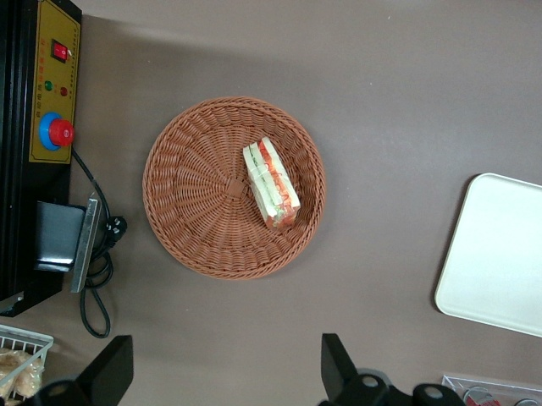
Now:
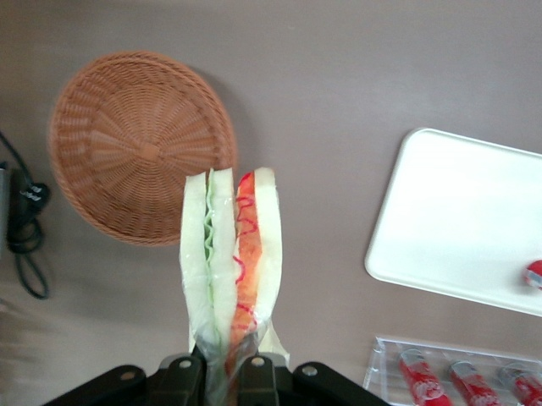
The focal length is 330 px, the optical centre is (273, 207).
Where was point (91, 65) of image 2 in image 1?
[196, 107]
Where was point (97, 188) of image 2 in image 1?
[180, 222]
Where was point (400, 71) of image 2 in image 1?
[464, 123]
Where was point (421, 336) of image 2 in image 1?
[487, 374]
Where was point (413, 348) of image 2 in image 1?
[479, 386]
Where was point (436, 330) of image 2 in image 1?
[502, 367]
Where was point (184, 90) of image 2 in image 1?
[274, 132]
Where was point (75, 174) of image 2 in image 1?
[162, 207]
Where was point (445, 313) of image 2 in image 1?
[509, 350]
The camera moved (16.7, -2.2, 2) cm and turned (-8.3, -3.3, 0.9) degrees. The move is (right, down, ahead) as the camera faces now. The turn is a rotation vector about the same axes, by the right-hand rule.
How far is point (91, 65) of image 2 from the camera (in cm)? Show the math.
Same point in image 1: (196, 107)
Lens distortion: small
With the camera's turn undone = (196, 107) rotated by (8.3, 3.3, -0.9) degrees = (210, 55)
Parallax in x = 210 - 91 = 119 px
Pixels from centre = 210 - 273 = -63 px
Depth = (focal length · move right - pixels from centre · move ahead) / parallax = (330 · 16.7 - (-63) · 2) / 119 = (5511 - (-126)) / 119 = 5637 / 119 = 47.4 cm
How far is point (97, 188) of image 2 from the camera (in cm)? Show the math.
Same point in image 1: (180, 222)
Lens distortion: small
With the camera's turn undone = (180, 222) rotated by (8.3, 3.3, -0.9) degrees = (200, 175)
Parallax in x = 200 - 97 = 103 px
Pixels from centre = 200 - 273 = -73 px
Depth = (focal length · move right - pixels from centre · move ahead) / parallax = (330 · 16.7 - (-73) · 2) / 103 = (5511 - (-146)) / 103 = 5657 / 103 = 54.9 cm
